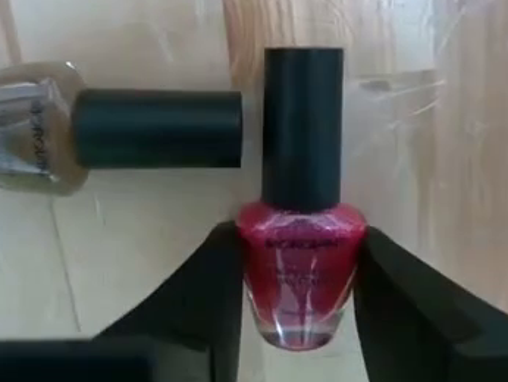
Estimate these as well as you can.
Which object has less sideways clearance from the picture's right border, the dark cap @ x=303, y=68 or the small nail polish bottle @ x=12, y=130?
The dark cap.
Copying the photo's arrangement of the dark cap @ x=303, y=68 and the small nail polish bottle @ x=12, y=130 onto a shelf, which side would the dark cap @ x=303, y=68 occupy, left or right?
Right.
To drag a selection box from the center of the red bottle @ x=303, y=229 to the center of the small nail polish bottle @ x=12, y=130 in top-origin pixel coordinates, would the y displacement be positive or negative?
Negative.
